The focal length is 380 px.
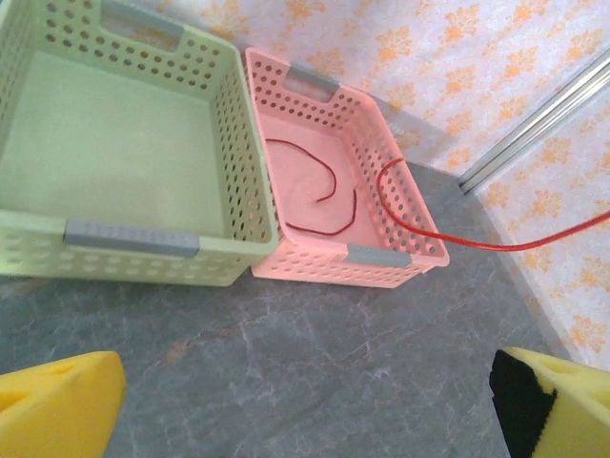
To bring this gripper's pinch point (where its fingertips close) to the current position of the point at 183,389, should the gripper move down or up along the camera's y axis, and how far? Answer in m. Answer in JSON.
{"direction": "down", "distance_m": 0.084}

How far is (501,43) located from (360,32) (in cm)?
22.1

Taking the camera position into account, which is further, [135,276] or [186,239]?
[135,276]

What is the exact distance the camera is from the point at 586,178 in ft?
1.998

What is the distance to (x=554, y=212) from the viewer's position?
0.646 m

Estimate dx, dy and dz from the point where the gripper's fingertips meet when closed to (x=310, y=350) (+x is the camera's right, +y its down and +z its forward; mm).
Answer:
(8, 78, 257)

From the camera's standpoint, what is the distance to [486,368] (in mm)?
463

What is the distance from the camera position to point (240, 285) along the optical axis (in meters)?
0.354

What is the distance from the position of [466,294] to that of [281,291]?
306 mm

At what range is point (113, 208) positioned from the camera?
33.0cm

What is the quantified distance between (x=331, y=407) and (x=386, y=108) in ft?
1.477

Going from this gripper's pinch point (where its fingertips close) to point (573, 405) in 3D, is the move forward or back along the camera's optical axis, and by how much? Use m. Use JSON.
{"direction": "back", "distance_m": 0.028}

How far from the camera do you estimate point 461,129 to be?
0.667 m

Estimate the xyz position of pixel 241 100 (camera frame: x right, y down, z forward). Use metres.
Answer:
(-0.062, -0.137, 0.396)

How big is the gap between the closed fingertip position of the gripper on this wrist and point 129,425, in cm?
21.5

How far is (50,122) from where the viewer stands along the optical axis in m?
0.348

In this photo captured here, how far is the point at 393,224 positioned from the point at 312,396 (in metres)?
0.241

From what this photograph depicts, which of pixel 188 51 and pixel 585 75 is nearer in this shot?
pixel 188 51

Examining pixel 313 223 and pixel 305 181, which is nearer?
pixel 313 223

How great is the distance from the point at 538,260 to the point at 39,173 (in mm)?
736

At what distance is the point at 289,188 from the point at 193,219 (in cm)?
14.4

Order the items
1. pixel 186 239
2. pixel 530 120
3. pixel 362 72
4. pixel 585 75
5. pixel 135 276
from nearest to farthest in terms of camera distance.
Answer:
pixel 186 239 → pixel 135 276 → pixel 362 72 → pixel 585 75 → pixel 530 120

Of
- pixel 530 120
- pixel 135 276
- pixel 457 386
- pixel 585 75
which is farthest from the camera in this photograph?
pixel 530 120

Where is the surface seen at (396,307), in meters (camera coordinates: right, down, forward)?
(0.115, 0.092, 0.446)

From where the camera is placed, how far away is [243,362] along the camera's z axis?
0.312 m

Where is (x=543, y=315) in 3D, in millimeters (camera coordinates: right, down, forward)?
(410, 144, 626)

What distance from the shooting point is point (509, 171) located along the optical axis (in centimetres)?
72.3
